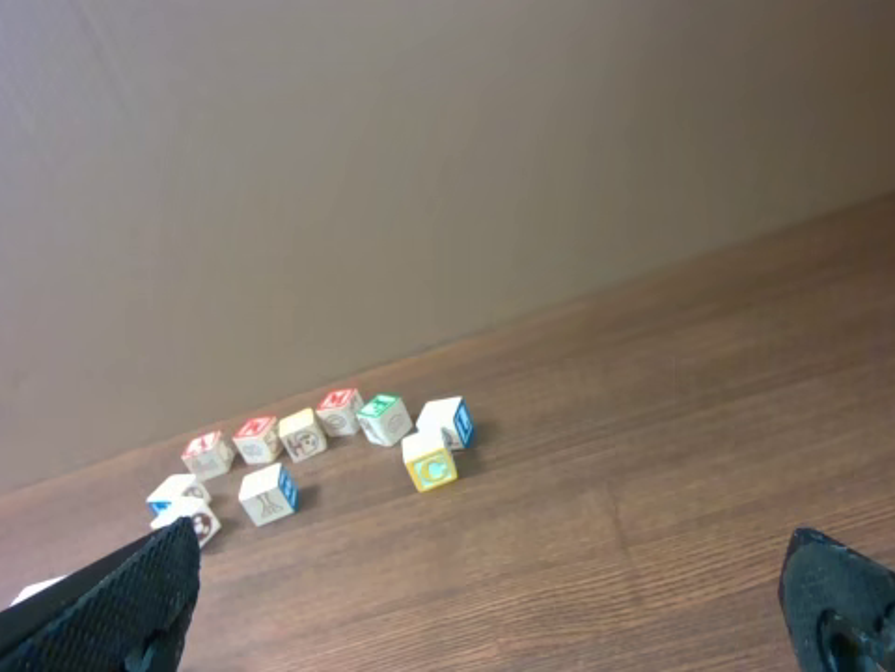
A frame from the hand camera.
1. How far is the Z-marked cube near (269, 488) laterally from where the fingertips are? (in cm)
Looks like 16 cm left.
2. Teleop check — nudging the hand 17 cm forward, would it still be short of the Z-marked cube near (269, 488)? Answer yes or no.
Yes
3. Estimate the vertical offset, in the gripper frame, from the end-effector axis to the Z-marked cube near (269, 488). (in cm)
Shift 21 cm down.
